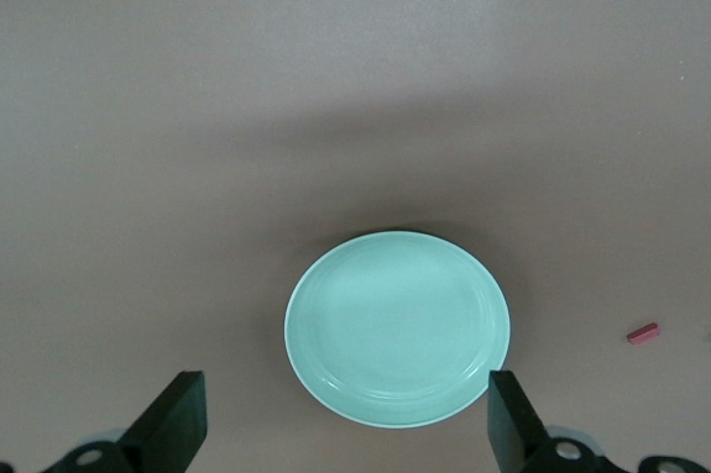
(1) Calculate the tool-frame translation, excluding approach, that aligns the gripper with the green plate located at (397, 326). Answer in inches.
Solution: right by 1.1 in; down by 3.0 in
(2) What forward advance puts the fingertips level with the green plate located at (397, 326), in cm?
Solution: about 27.0 cm
